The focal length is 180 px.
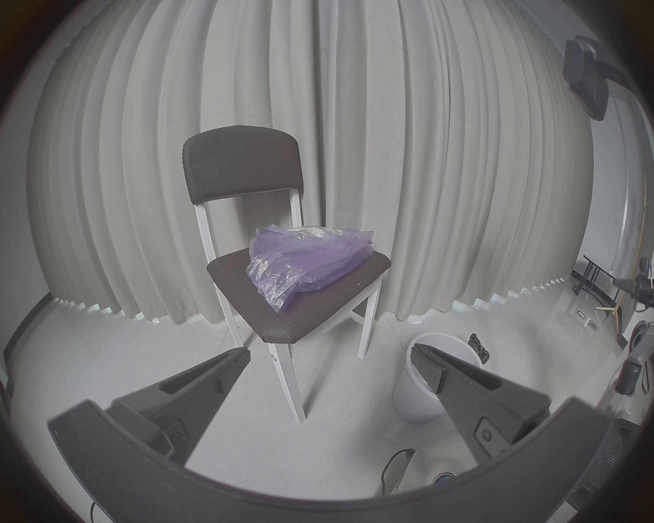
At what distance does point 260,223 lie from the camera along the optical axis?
26.34 inches

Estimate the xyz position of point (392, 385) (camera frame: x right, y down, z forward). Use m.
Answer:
(0.237, 0.439, 0.530)

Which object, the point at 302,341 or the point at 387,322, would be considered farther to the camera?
the point at 387,322

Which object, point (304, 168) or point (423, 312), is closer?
point (304, 168)

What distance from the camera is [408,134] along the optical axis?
49.6 centimetres

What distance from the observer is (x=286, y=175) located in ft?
1.800

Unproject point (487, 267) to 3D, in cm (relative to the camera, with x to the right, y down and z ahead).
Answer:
(86.4, 2.8, 74.6)

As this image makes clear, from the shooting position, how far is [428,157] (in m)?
0.520

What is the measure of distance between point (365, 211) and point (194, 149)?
1.935 ft

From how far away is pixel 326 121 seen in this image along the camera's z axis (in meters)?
0.495

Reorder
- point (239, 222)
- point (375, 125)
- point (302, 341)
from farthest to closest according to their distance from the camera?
1. point (239, 222)
2. point (375, 125)
3. point (302, 341)

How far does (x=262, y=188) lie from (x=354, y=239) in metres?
0.329

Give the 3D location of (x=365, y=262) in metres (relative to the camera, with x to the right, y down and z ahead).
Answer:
(0.095, 0.001, 0.426)

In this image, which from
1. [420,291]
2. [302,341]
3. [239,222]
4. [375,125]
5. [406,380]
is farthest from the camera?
[420,291]

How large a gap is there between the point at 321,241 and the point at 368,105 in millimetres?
549

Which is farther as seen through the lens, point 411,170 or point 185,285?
point 185,285

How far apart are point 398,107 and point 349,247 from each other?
524mm

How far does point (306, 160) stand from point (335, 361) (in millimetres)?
742

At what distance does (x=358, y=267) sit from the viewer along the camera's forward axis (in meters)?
0.398

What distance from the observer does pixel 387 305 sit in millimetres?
849

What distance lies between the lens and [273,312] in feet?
0.833

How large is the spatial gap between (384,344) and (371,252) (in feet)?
1.570

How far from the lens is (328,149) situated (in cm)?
50.1
